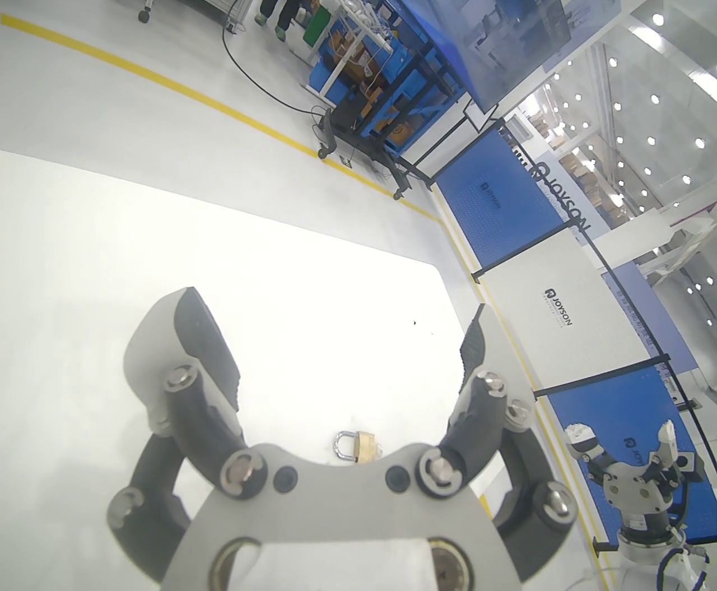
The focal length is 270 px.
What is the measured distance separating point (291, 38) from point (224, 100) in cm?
220.1

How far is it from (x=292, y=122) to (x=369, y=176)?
33.53 inches

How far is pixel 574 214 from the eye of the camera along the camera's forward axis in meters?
2.521

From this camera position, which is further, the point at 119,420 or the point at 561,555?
the point at 561,555

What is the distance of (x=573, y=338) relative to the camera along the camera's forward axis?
2.441 meters

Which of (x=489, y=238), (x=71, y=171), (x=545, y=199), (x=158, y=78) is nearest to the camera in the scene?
(x=71, y=171)

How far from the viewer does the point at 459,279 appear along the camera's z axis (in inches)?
112.69

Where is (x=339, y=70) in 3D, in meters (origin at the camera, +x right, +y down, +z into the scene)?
(-0.077, -2.134, 2.460)

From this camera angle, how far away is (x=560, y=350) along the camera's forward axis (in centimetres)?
252.0

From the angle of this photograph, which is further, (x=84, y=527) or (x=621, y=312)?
(x=621, y=312)

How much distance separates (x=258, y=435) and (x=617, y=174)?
230.63 inches

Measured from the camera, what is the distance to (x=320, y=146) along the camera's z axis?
7.375 ft

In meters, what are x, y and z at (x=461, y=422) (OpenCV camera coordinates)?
(0.031, 0.035, 0.073)

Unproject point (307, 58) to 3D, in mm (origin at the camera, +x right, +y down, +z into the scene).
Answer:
(-470, -2781, 3017)

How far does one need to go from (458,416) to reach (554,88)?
19.791ft

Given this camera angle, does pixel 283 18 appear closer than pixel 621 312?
No

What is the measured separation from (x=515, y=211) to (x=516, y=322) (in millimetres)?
1183

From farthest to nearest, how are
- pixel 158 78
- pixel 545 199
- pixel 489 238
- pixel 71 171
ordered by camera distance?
pixel 489 238 → pixel 545 199 → pixel 158 78 → pixel 71 171

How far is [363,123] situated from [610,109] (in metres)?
4.246

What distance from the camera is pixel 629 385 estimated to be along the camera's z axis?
7.026 ft

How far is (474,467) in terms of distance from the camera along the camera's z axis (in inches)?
2.51

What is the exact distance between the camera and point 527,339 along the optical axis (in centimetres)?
273.8

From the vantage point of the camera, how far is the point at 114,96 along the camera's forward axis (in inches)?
44.80
